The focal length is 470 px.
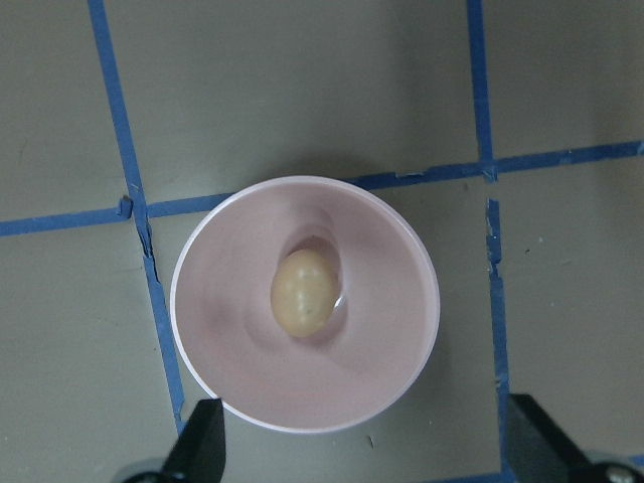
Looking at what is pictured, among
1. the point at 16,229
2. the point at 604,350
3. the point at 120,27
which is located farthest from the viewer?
the point at 604,350

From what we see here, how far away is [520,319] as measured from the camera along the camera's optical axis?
335 mm

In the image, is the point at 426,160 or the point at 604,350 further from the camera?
the point at 604,350

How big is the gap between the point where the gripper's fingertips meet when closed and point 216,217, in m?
0.139

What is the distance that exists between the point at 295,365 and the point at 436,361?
10.5 centimetres

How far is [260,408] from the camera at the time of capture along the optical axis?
11.01 inches

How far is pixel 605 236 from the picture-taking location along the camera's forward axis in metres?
0.325

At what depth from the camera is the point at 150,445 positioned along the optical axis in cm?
35.0

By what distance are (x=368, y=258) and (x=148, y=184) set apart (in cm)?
15.6

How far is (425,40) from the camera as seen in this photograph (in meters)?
0.299

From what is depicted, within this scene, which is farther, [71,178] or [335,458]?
[335,458]

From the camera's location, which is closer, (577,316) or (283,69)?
(283,69)

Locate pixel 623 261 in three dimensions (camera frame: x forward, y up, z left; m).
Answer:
(0.328, -0.015, -0.210)

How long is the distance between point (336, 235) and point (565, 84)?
0.592ft

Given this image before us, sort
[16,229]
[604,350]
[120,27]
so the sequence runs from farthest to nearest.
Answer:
1. [604,350]
2. [16,229]
3. [120,27]

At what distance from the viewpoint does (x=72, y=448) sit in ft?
1.147

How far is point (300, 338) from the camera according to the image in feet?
1.073

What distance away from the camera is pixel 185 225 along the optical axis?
0.320 metres

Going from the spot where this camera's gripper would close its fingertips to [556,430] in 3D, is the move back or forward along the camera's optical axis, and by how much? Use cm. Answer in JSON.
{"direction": "back", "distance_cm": 3.8}

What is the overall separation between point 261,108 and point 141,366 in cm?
20.4

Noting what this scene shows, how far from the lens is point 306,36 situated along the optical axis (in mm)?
298

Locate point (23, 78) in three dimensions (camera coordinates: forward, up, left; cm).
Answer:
(30.0, 10.5, 19.6)

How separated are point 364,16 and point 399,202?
0.399 feet

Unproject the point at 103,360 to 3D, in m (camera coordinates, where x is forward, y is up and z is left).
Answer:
(0.337, -0.087, 0.162)

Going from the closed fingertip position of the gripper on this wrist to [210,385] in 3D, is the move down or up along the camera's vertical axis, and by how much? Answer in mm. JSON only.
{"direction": "down", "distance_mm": 26}

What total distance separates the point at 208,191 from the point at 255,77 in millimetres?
81

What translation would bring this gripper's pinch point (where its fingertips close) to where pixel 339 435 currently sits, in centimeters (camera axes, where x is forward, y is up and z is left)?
(19.1, -8.8, 0.2)
